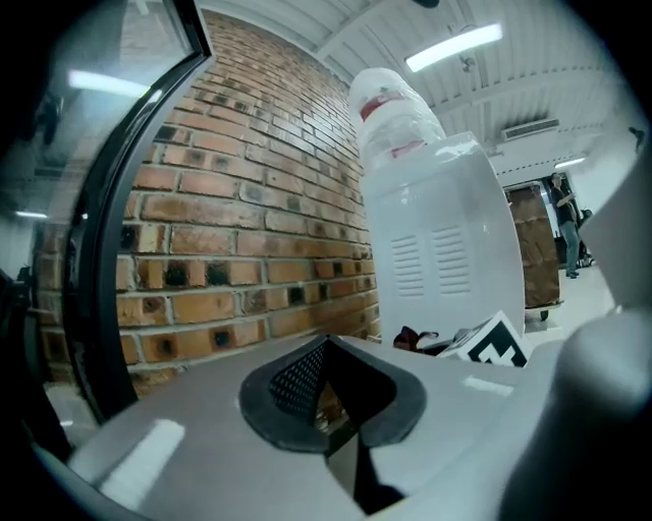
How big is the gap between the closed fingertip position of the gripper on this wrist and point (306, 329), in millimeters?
275

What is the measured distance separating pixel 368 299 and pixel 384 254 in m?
0.30

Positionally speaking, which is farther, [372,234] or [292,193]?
[292,193]

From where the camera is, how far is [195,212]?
0.23 metres

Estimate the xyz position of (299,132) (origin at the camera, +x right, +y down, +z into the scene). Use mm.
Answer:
(-89, -446, 442)

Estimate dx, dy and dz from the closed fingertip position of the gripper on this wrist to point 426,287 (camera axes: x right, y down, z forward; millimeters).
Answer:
(178, -3, 138)

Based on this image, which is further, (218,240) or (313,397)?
(218,240)

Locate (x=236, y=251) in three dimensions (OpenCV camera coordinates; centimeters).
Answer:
(-17.1, -1.6, 27.6)

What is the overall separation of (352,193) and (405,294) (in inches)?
18.57

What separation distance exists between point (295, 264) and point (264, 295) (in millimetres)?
106

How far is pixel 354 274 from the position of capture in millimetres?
515

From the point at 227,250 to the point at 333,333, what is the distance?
34.1 cm

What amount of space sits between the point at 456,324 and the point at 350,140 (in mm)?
905

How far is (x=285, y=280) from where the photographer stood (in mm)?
340

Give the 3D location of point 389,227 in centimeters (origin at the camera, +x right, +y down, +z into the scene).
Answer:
(13.4, -6.7, 29.9)

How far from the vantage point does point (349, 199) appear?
1.884 feet

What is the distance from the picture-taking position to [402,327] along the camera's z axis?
0.27 m

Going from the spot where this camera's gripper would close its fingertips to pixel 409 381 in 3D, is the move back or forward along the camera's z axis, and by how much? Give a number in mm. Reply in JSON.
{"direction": "back", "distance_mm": 60}

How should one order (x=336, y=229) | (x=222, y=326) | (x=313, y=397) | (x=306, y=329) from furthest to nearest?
(x=336, y=229)
(x=306, y=329)
(x=222, y=326)
(x=313, y=397)

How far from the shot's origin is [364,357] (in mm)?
73

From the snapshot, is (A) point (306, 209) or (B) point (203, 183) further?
(A) point (306, 209)

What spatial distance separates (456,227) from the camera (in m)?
0.21

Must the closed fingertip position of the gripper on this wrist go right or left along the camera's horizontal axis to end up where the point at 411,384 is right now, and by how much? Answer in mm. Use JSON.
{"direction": "right", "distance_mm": 28}

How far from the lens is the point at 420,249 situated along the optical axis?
0.26 meters

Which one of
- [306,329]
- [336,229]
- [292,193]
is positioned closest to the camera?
[306,329]

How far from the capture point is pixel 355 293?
504mm

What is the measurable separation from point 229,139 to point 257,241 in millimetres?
270
